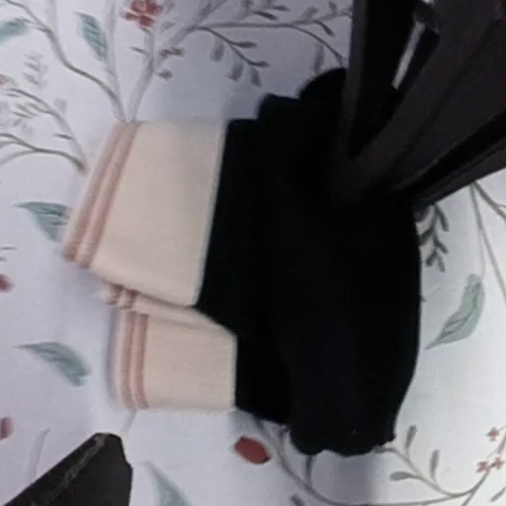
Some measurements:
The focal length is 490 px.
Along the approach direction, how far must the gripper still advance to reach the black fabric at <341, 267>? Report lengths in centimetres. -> Looks like 4.5 centimetres.
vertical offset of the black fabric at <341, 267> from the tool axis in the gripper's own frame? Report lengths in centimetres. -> Go 2.2 centimetres up.
